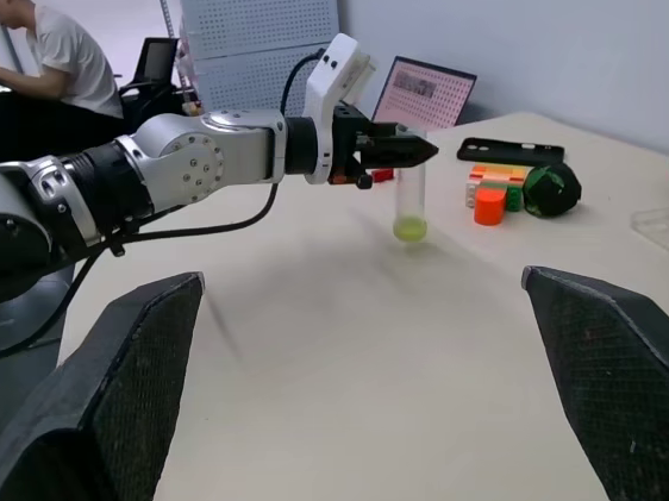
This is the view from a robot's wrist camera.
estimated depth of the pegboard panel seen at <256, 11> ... 128.8 cm.
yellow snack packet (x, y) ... Not visible.
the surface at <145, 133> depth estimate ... 33.0 cm.
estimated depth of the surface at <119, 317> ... 7.5 cm.
